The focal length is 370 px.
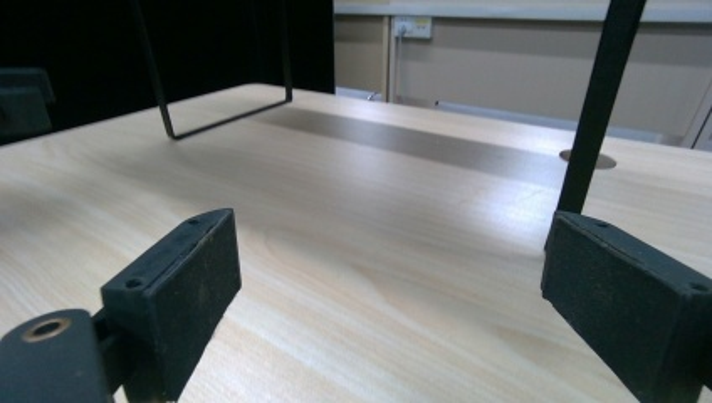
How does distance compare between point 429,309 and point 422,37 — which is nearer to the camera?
point 429,309

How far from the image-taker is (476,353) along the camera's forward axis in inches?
7.28

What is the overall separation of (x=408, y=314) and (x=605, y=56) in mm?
157

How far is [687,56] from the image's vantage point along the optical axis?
1043 mm

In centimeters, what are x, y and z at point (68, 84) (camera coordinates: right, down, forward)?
(-76.5, -31.1, 96.3)

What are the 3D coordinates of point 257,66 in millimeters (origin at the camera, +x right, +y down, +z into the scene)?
(-374, -517, 1393)

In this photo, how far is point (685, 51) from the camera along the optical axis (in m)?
1.039

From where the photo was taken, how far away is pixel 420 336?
0.195m

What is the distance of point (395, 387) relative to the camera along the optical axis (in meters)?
0.170

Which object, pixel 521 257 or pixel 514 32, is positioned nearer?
pixel 521 257

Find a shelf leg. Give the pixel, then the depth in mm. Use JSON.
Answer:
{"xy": [602, 104], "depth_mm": 161}

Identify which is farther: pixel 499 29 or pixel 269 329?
pixel 499 29

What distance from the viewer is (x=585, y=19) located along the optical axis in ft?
3.607

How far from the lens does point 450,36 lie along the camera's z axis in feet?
4.356

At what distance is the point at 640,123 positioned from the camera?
46.18 inches

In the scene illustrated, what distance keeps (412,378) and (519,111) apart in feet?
4.458

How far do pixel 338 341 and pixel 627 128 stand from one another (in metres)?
1.389

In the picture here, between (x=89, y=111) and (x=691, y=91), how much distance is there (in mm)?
1745
